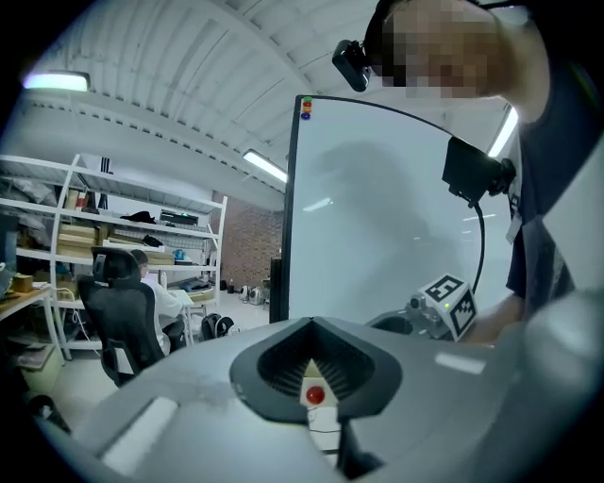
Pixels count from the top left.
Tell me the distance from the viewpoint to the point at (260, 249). roughly 3431 millimetres
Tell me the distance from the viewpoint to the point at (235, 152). roughly 1871 millimetres
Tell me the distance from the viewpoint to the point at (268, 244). roughly 3338 millimetres
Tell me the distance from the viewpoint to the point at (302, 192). roughly 301 millimetres
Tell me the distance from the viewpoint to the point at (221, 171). roughly 2131 millimetres
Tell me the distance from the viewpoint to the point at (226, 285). roughly 3794 millimetres
